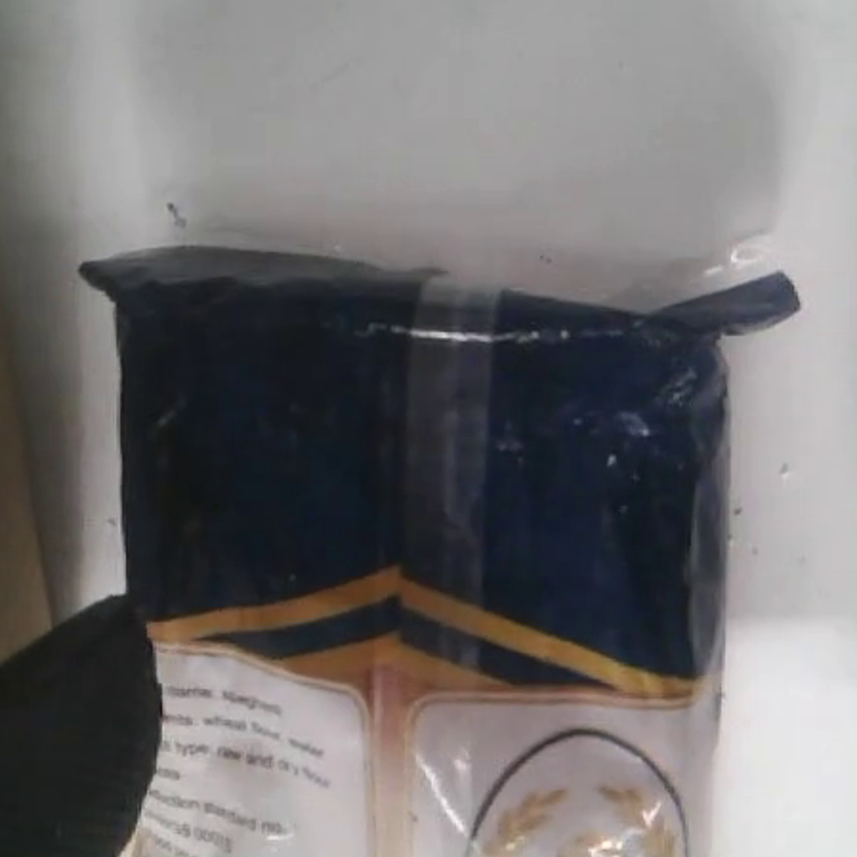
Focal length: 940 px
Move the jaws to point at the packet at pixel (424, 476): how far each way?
Left: 1.1 centimeters / up: 2.6 centimeters.

